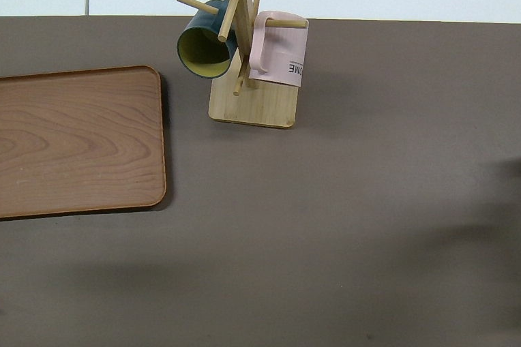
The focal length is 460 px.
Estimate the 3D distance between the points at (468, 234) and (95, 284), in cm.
68.5
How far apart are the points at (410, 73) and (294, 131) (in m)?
0.25
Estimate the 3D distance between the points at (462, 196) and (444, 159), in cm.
7.6
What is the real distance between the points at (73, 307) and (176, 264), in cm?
19.8
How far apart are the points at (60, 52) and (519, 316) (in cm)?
98.3
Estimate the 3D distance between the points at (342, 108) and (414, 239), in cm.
27.9
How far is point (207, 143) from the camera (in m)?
0.87
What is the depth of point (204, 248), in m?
0.85
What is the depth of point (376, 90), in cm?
87.9
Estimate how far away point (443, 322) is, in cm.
84.2
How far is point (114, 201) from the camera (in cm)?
84.5
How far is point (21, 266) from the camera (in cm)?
84.1
